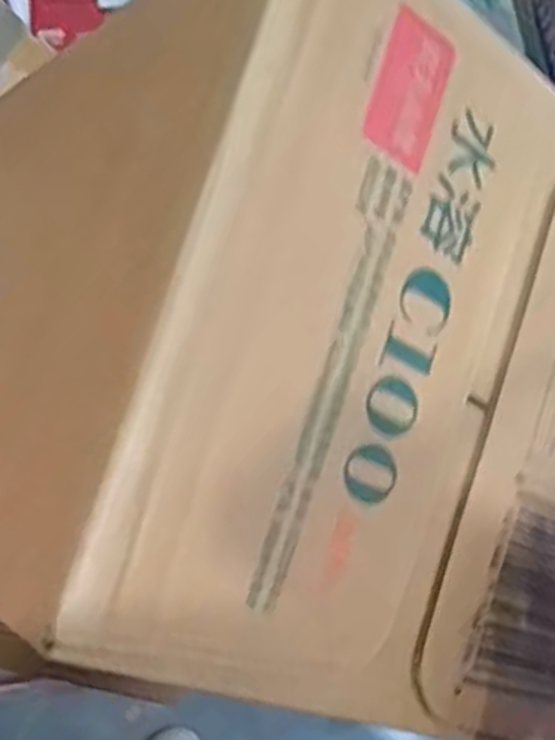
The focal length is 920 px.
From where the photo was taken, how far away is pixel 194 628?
224 mm

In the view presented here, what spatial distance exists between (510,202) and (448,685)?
0.484 ft

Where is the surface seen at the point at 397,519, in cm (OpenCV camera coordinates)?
(3.4, 4.3, 25.7)

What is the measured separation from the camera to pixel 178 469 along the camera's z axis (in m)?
0.223

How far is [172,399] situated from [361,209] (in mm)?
73

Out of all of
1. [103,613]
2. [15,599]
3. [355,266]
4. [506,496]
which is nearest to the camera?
[103,613]

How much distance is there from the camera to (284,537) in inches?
9.36

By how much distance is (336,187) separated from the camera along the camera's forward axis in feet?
0.803

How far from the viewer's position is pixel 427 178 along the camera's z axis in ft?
0.855

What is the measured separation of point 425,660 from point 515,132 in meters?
0.159

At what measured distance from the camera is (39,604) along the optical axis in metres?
0.494

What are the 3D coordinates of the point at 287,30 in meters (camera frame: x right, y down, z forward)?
(0.003, -0.080, 0.236)

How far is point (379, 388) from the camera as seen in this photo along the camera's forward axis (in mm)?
253

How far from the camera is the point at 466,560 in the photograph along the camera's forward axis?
0.892 feet

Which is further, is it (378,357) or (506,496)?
(506,496)

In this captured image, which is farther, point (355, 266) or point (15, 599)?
point (15, 599)

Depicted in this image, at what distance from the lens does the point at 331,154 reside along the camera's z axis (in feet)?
0.801

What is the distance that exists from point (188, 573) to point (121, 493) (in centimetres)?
2.6

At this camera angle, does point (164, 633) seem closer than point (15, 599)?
Yes

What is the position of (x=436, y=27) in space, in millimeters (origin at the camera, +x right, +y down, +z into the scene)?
(44, -92, 263)

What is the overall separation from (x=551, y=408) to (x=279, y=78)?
0.428ft

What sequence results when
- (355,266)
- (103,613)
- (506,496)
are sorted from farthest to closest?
(506,496) > (355,266) > (103,613)

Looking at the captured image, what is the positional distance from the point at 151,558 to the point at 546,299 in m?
0.149
